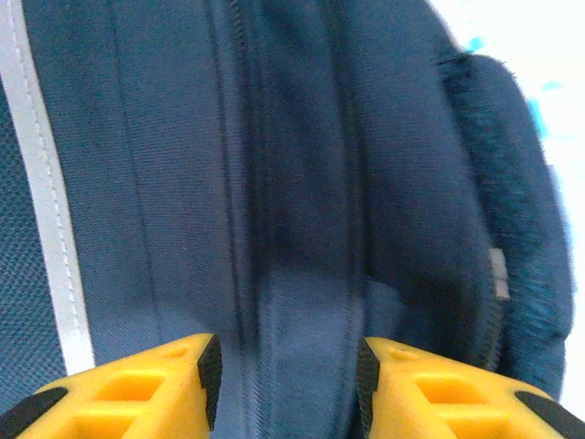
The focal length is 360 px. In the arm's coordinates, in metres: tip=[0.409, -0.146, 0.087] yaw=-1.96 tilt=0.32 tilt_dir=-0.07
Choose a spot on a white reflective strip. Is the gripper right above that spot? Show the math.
White reflective strip: at (16, 68)
Going straight down, the gripper lands at: (292, 338)
Offset right in the image ≈ -0.070 m
Offset up in the image ≈ 0.072 m
Image right, in the arm's axes = (cos(yaw), sin(yaw)) = (cos(-1.96), sin(-1.96)) = (-0.379, -0.925)
Image up, in the arm's axes = (-sin(yaw), cos(yaw)) = (0.925, -0.379)
Move = offset right · image right + offset up · image up = -0.070 · (-0.379, -0.925) + 0.072 · (0.925, -0.379) = (0.093, 0.037) m
Target = tip + move = (0.409, -0.146) + (0.093, 0.037) = (0.502, -0.109) m
Distance to move = √(0.093² + 0.037²) = 0.100 m
Lined up (within 0.02 m)? 0.100 ≥ 0.02, so no
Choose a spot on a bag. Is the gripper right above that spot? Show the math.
Bag: at (289, 178)
Going straight down, the gripper lands at: (292, 338)
Offset right in the image ≈ -0.002 m
Offset up in the image ≈ 0.045 m
Image right, in the arm's axes = (cos(yaw), sin(yaw)) = (cos(-1.96), sin(-1.96)) = (-0.379, -0.925)
Image up, in the arm's axes = (-sin(yaw), cos(yaw)) = (0.925, -0.379)
Move = offset right · image right + offset up · image up = -0.002 · (-0.379, -0.925) + 0.045 · (0.925, -0.379) = (0.042, -0.015) m
Target = tip + move = (0.409, -0.146) + (0.042, -0.015) = (0.451, -0.161) m
Distance to move = √(0.042² + (-0.015)²) = 0.045 m
Lined up (within 0.02 m)? 0.045 ≥ 0.02, so no
